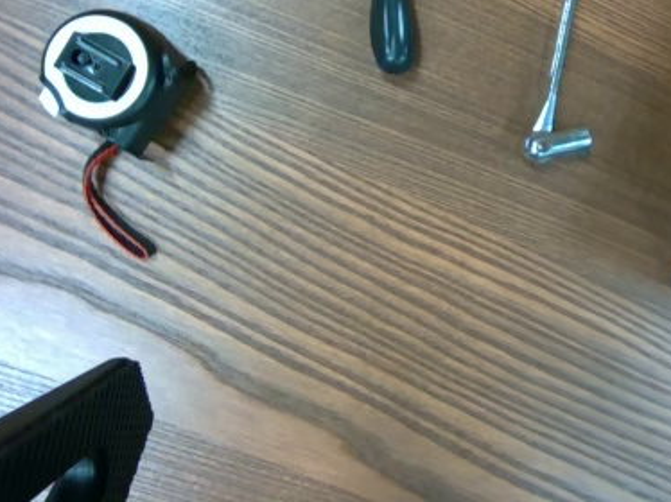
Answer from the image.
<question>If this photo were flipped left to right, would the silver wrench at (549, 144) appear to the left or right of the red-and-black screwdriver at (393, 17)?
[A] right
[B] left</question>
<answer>[B]</answer>
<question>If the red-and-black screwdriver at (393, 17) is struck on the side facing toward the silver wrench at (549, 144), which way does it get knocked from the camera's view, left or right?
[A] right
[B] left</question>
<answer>[B]</answer>
